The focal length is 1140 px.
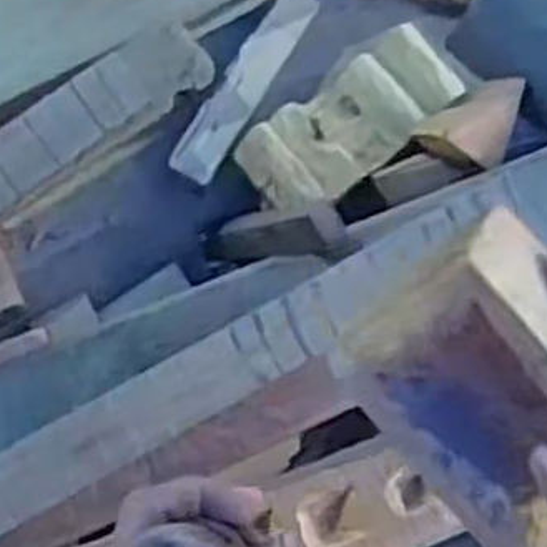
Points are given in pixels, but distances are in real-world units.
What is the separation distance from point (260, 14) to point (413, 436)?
512 millimetres

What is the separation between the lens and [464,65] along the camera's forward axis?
83.0 centimetres

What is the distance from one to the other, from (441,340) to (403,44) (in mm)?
470

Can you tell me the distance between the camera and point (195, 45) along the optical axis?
2.534 ft

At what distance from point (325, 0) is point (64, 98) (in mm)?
213

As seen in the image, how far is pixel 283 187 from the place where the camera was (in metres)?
0.757

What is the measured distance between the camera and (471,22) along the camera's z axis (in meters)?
0.826

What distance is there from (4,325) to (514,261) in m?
0.465

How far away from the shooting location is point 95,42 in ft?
2.505

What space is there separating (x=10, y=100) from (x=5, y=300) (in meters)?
0.136

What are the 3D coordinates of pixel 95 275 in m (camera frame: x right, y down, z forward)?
(-0.119, 0.001, 0.761)

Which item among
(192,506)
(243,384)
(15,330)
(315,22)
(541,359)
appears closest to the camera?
(541,359)

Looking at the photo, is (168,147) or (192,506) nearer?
(192,506)

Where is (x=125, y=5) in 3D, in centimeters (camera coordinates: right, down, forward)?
(-10.0, -18.0, 77.6)

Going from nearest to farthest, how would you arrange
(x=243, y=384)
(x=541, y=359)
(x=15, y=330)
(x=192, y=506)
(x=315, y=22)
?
1. (x=541, y=359)
2. (x=192, y=506)
3. (x=243, y=384)
4. (x=15, y=330)
5. (x=315, y=22)

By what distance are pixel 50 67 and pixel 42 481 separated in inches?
11.44

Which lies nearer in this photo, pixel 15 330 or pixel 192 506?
pixel 192 506

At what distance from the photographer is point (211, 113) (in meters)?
0.786

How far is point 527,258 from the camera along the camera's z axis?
35.8 centimetres

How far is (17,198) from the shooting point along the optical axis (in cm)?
73.1

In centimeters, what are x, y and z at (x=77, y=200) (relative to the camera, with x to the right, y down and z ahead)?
(-13.3, -5.0, 77.3)

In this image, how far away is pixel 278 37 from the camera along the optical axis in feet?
2.656

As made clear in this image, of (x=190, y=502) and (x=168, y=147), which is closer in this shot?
(x=190, y=502)
